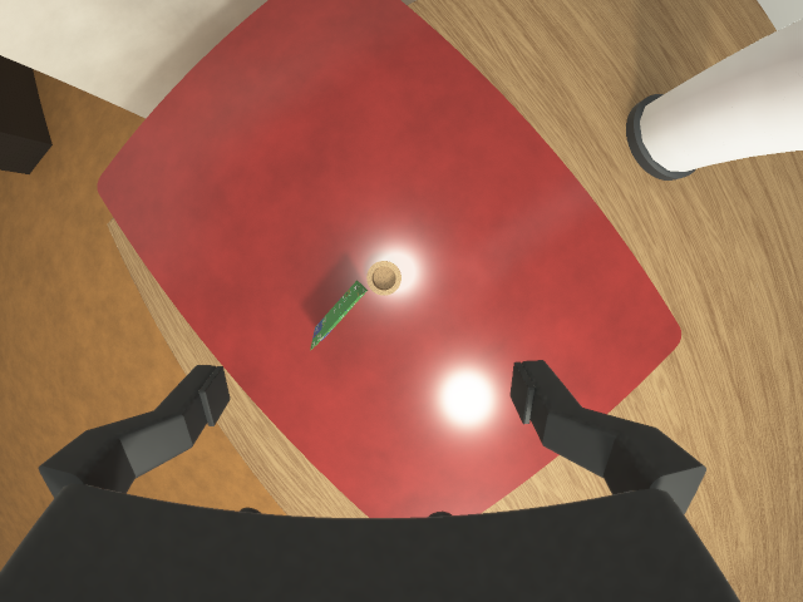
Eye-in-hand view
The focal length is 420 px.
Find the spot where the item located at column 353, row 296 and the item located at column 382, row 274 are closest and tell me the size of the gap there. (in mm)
4
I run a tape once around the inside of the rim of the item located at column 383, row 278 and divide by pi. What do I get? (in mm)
21
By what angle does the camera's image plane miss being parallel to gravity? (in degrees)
83
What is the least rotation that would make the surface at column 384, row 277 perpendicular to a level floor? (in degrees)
90
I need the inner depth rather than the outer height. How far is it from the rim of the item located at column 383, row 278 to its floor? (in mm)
10
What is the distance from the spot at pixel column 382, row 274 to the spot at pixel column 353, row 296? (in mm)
47
